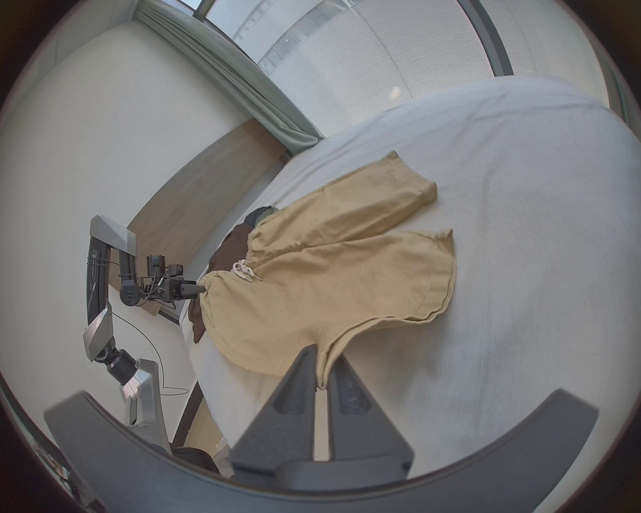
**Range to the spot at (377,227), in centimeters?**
25 cm.

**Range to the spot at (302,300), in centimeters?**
25 cm.

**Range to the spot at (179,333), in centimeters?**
77 cm.

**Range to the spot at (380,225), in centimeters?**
25 cm.

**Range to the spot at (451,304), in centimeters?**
14 cm.

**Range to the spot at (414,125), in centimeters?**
42 cm.

